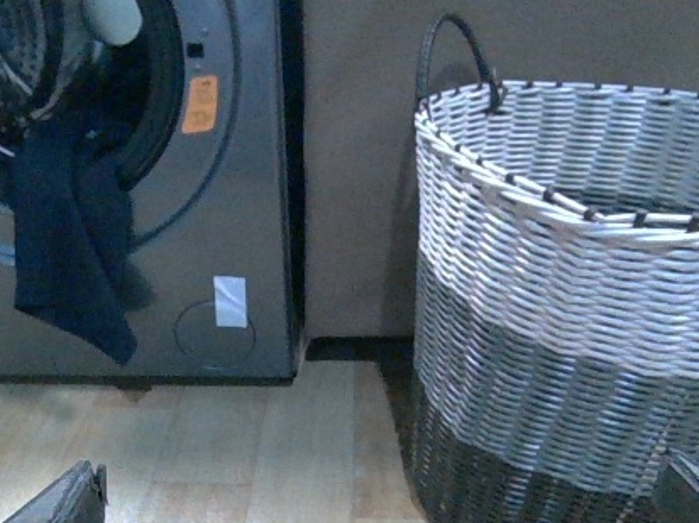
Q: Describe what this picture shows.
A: A dark front-loading washing machine with dark fabric hanging out of its open door stands on a wood-look floor, near a large white and gray woven basket with a dark handle, with parts of a gripper at the bottom edges.
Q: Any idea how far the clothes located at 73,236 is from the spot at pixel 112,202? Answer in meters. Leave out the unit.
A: 0.070
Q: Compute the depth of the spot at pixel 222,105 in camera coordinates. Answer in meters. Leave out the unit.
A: 0.786
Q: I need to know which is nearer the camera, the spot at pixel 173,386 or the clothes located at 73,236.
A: clothes located at 73,236
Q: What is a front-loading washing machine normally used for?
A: It is normally used for washing clothes and other laundry.
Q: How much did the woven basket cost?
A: The photo doesn't show the basket's price, so I can't tell.
